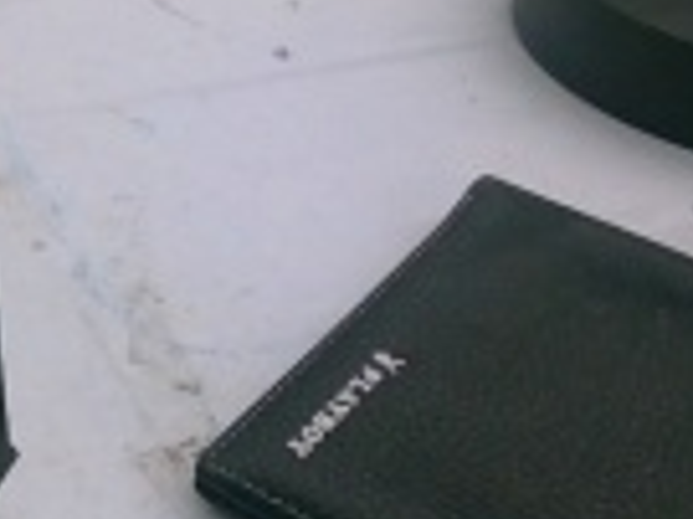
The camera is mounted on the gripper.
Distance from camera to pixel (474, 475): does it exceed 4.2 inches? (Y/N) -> Y.
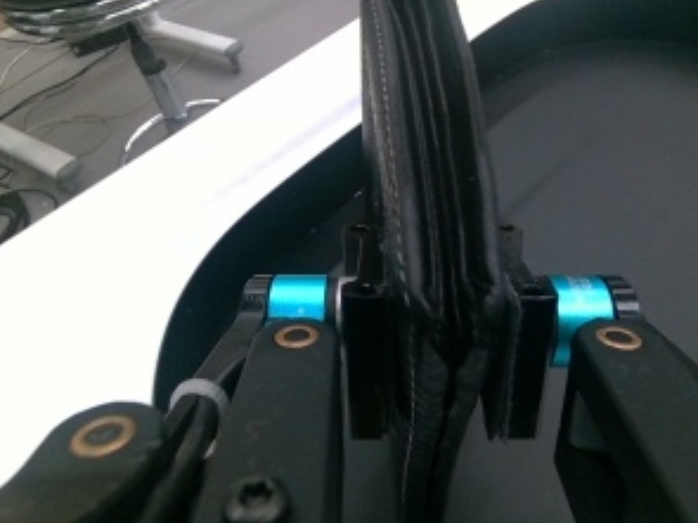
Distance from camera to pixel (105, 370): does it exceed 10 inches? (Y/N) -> N.
